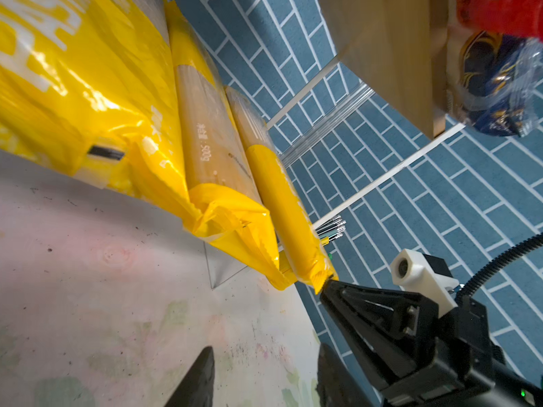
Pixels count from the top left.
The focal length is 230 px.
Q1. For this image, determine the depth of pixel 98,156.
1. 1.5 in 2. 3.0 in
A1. 2

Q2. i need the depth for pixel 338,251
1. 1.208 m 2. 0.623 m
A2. 2

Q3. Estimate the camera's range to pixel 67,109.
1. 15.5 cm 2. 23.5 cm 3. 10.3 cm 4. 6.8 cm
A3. 4

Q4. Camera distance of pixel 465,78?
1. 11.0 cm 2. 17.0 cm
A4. 2

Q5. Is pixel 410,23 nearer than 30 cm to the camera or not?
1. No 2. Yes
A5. 2

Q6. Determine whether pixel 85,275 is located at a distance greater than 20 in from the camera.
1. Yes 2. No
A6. 2

